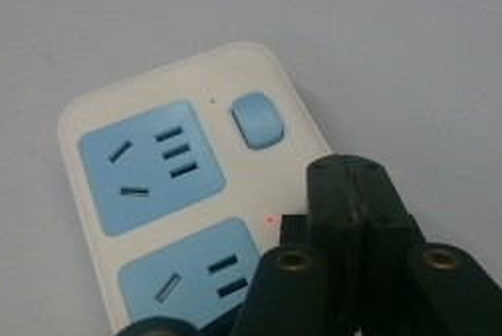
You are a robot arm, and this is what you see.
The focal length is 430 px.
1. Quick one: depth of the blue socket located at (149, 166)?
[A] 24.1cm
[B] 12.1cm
B
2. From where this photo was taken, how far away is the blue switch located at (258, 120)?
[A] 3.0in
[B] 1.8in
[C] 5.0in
C
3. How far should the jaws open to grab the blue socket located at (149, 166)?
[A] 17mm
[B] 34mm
B
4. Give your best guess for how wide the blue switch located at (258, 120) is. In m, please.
0.012m
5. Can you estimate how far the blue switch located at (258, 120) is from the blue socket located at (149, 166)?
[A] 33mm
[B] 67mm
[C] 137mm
A
